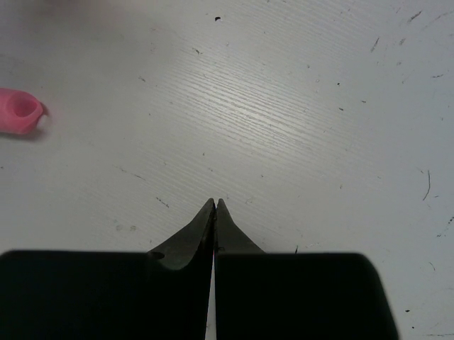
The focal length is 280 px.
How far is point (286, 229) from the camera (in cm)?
26.8
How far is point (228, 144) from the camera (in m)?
0.272
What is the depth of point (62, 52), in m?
0.285
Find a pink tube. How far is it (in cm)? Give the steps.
Pixel: (21, 110)
Edge pixels: (21, 91), (21, 134)
Span in the image = 134 - 91 = 43 px
Real span: about 4.0 cm
Depth = focal length * real span / span in the image = 280 * 4.0 / 43 = 26.0 cm
